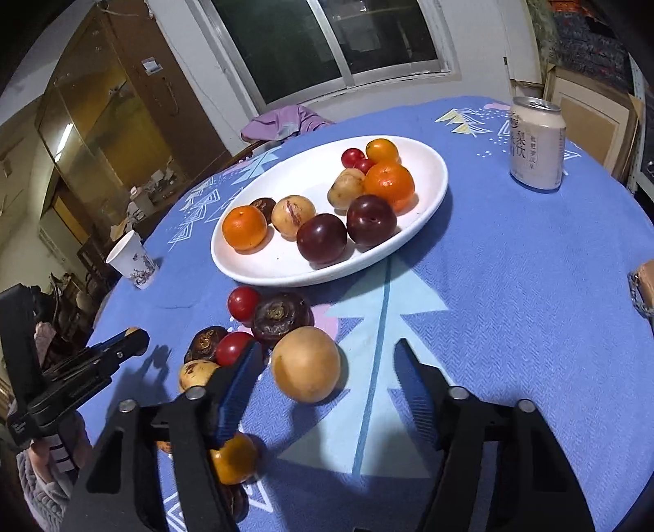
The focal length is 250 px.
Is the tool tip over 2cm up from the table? Yes
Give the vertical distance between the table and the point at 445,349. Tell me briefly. It's 0.0cm up.
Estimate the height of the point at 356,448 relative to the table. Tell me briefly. It's 0.0cm up.
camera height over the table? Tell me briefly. The camera is at 14.5cm.
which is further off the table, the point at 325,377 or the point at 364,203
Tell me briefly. The point at 364,203 is higher.
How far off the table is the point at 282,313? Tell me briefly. It's 1.9cm up.
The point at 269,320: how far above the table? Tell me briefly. Its height is 2.0cm.
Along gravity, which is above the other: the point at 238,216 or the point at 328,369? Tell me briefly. It's the point at 238,216.
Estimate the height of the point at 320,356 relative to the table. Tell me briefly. It's 3.1cm up.
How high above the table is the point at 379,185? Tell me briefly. Its height is 3.8cm.
